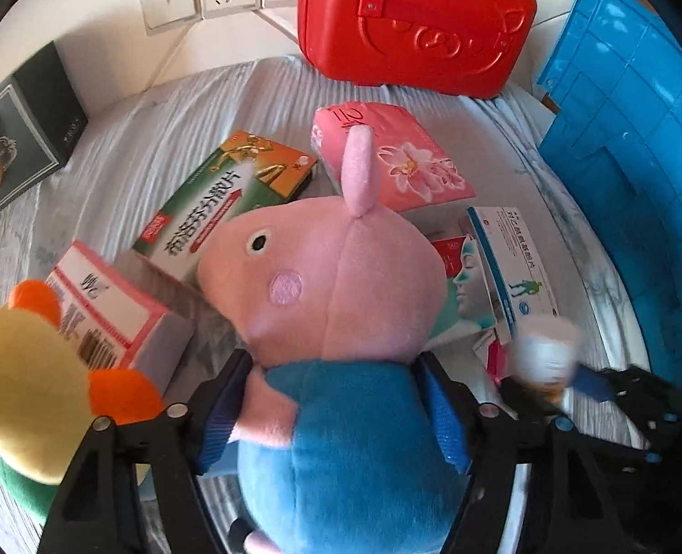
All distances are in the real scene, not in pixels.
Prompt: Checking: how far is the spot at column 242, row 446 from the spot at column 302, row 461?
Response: Straight line: 3.4 centimeters.

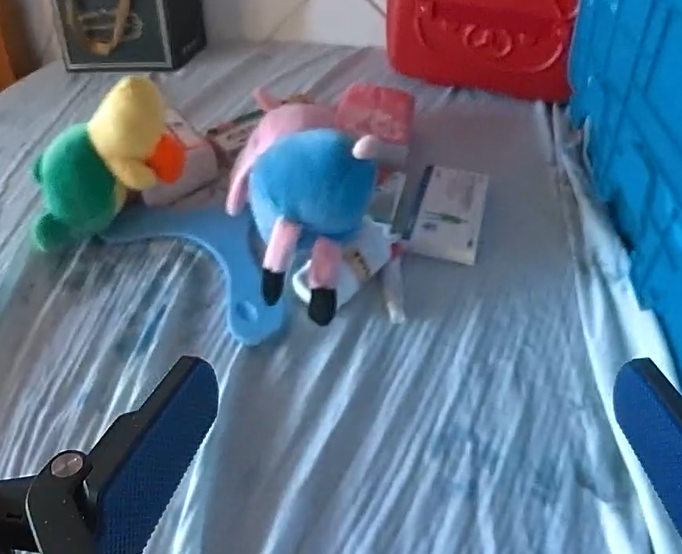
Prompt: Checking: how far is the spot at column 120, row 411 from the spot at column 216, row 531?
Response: Straight line: 12.1 centimeters.

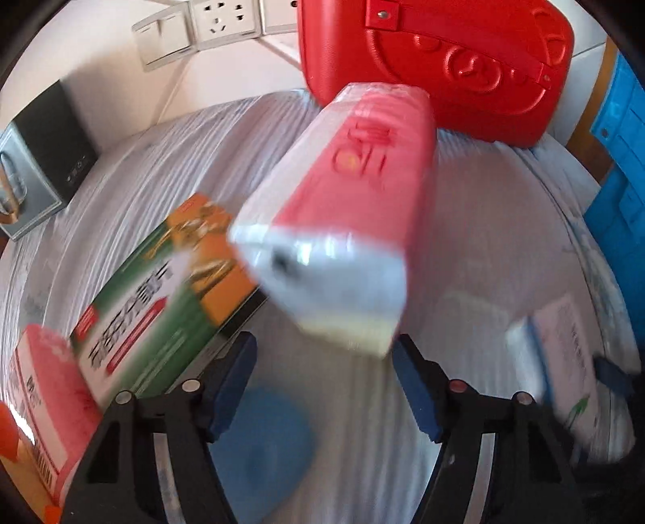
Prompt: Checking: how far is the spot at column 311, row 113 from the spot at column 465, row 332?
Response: Straight line: 24.9 centimeters.

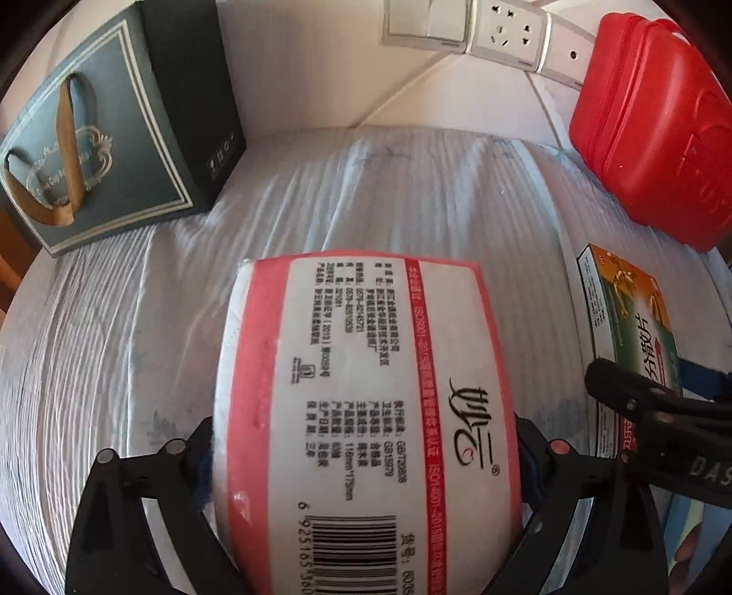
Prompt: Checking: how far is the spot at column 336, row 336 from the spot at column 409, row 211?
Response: Straight line: 12.2 centimeters.

